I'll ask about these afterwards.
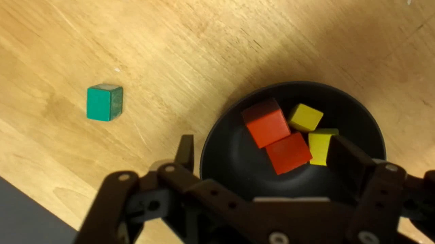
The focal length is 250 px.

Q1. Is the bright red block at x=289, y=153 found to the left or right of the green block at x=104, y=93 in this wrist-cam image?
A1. right

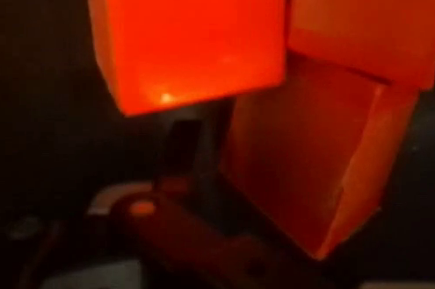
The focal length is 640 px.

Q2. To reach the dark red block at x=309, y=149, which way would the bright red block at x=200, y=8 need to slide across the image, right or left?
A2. right

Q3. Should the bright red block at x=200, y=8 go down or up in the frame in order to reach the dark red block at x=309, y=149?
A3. down

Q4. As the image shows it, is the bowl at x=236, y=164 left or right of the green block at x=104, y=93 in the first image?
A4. right

